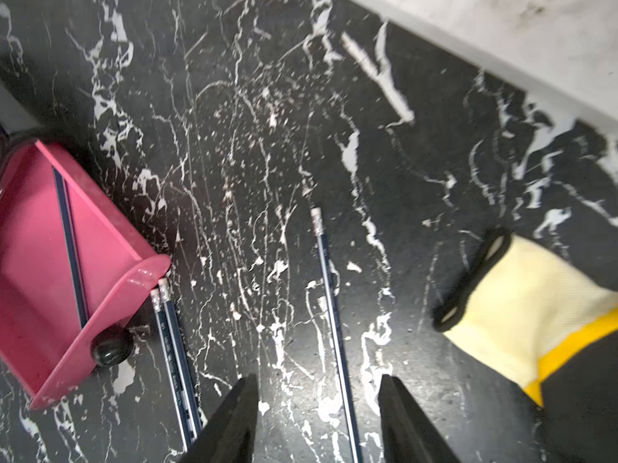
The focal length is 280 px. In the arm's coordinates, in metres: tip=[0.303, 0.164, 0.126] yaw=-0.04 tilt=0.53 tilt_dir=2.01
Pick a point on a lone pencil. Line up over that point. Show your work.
Lone pencil: pixel (333, 325)
Spot straight below the gripper: (362, 305)
Error right in the image ≈ -0.020 m
Error up in the image ≈ -0.014 m
Image right, in the arm's axes = (cos(yaw), sin(yaw)) = (cos(-0.04), sin(-0.04)) = (0.999, -0.040)
Image up, in the arm's axes = (-sin(yaw), cos(yaw)) = (0.040, 0.999)
Move = error right × image right + error up × image up = -0.020 × (0.999, -0.040) + (-0.014) × (0.040, 0.999) = (-0.021, -0.013) m
Target = tip + move = (0.303, 0.164) + (-0.021, -0.013) = (0.282, 0.151) m
Distance to move = √((-0.021)² + (-0.013)²) = 0.025 m
Lined up to begin with (within 0.02 m)? 0.025 ≥ 0.02, so no
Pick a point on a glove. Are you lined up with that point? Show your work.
Glove: pixel (534, 308)
Spot straight below the gripper: (362, 305)
Error right in the image ≈ 0.107 m
Error up in the image ≈ 0.009 m
Image right, in the arm's axes = (cos(yaw), sin(yaw)) = (cos(-0.04), sin(-0.04)) = (0.999, -0.040)
Image up, in the arm's axes = (-sin(yaw), cos(yaw)) = (0.040, 0.999)
Move = error right × image right + error up × image up = 0.107 × (0.999, -0.040) + 0.009 × (0.040, 0.999) = (0.107, 0.005) m
Target = tip + move = (0.303, 0.164) + (0.107, 0.005) = (0.410, 0.169) m
Distance to move = √(0.107² + 0.005²) = 0.107 m
Lined up (within 0.02 m)? 0.107 ≥ 0.02, so no
